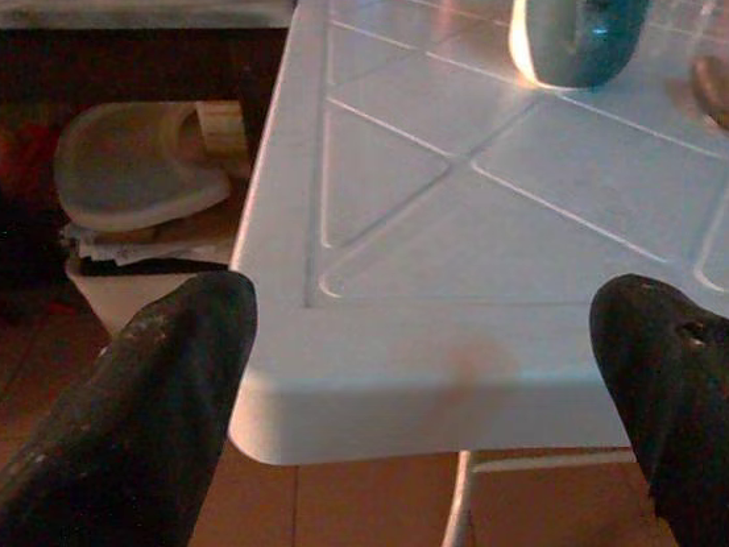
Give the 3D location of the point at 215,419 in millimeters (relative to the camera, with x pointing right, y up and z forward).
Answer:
(-23, -22, 83)

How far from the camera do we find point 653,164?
0.26 meters

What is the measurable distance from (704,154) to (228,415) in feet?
0.91

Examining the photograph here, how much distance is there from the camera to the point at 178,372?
0.237 ft

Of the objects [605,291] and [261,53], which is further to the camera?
[261,53]

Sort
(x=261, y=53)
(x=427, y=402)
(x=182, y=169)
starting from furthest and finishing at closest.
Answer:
(x=182, y=169)
(x=261, y=53)
(x=427, y=402)

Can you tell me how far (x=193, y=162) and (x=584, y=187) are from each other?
2.857 ft

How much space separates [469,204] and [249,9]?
335mm

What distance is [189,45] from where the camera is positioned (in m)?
0.48

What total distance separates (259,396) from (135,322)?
9.0 centimetres

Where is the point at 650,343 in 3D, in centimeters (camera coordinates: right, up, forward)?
(4.5, -1.1, 8.1)

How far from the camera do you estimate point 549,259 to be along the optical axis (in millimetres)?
204

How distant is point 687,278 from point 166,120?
1.06 meters

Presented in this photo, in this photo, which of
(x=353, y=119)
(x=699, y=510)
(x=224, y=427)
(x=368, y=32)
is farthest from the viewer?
(x=368, y=32)

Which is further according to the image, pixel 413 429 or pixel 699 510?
pixel 413 429

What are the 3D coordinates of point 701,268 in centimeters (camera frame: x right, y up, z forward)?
(13.3, 0.2, 20.2)

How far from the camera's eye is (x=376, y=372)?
6.31 inches

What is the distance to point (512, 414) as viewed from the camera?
0.546ft

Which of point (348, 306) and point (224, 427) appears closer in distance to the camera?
point (224, 427)

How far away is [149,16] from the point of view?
46.1 cm

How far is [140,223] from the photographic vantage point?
930 mm

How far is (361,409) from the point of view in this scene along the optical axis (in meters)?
0.16

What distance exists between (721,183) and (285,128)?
21.8 cm
